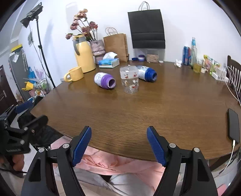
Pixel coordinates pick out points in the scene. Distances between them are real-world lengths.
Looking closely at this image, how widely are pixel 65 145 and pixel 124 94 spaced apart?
0.958 feet

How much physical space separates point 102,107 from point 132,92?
0.402 feet

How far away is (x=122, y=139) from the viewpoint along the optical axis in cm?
20.1

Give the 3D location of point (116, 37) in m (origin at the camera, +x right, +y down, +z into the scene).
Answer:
(-0.031, -0.555, 0.655)

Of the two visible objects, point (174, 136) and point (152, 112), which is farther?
point (152, 112)

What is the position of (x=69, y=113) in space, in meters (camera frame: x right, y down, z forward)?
(-0.179, 0.039, 0.302)

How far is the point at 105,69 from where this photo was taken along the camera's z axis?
0.635 m

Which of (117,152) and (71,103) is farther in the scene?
(71,103)

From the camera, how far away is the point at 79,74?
547 mm

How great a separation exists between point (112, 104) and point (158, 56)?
0.673 meters

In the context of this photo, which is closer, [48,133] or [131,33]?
[131,33]

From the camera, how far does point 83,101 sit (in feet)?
1.150

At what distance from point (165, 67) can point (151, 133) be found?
60.9cm

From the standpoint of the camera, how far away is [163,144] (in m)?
0.073

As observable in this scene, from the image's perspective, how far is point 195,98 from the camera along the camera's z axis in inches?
10.59

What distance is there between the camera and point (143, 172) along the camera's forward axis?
0.607 ft

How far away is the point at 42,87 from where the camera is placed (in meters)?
1.360
